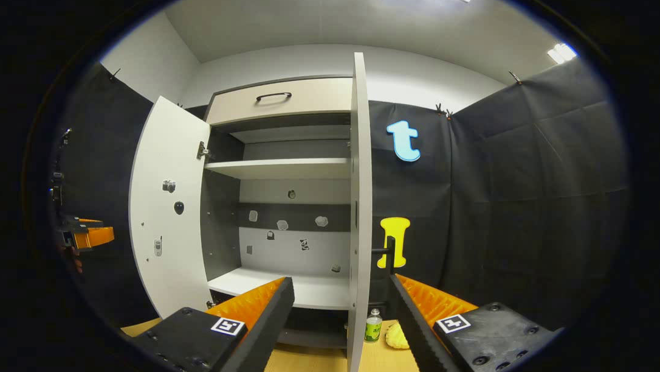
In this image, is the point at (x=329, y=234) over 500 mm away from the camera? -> yes
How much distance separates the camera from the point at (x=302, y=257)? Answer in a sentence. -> The camera sees the point at (x=302, y=257) at a depth of 686 mm.
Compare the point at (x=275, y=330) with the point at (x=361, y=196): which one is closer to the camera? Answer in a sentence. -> Of the point at (x=275, y=330) and the point at (x=361, y=196), the shallower in depth is the point at (x=275, y=330).
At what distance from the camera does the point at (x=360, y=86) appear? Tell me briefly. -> The depth of the point at (x=360, y=86) is 233 mm.
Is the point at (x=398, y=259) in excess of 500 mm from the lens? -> yes
